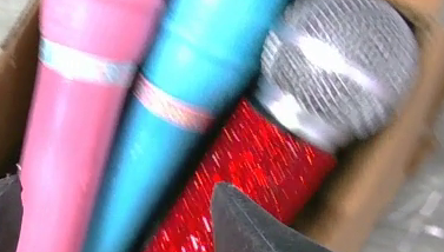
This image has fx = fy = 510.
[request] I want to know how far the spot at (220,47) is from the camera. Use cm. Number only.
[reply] 18.4
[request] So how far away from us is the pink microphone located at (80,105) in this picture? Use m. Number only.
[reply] 0.184
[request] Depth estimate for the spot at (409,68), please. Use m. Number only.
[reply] 0.170
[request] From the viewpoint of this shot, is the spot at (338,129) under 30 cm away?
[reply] Yes.
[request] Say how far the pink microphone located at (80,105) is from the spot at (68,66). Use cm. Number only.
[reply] 1.5
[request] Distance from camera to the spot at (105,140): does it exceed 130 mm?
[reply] Yes.
